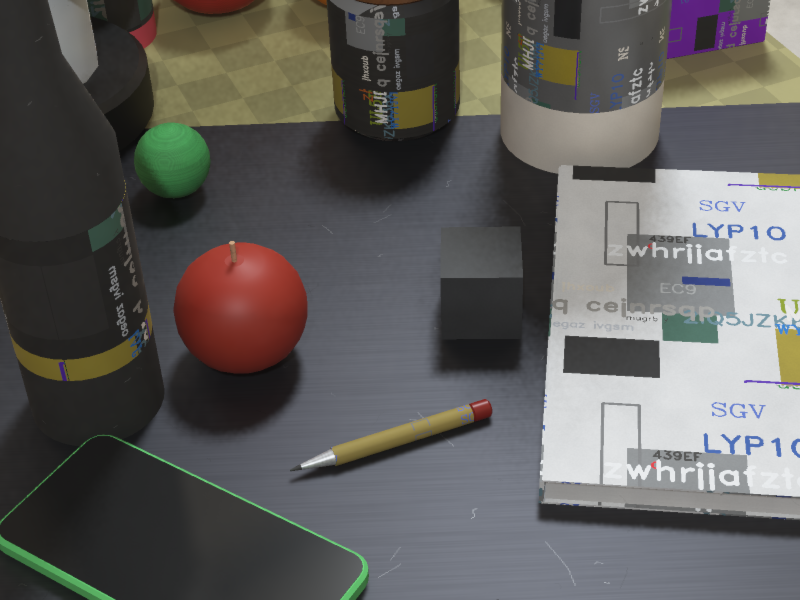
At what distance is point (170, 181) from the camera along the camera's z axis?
2.501 feet

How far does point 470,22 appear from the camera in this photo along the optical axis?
91.5 cm

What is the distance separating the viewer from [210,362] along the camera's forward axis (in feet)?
2.166

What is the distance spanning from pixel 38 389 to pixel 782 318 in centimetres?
33.5

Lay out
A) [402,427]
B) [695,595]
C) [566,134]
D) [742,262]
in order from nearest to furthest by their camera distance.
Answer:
[695,595], [402,427], [742,262], [566,134]

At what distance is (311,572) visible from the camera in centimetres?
58.1

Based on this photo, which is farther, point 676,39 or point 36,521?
point 676,39

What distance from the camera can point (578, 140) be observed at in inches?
30.47

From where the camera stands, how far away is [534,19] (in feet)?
2.426

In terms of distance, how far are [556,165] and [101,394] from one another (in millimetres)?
286

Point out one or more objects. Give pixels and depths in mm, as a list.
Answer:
- block (481, 283): 671 mm

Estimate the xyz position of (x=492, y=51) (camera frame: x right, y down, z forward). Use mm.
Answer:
(56, -150, 888)

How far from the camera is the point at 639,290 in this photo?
694mm

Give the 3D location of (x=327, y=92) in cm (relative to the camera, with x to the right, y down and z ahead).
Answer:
(-4.2, -12.1, 86.0)

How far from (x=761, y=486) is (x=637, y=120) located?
246 millimetres

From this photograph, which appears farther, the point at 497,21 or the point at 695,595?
the point at 497,21

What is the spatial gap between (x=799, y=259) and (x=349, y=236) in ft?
0.732

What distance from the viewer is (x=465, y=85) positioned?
861mm
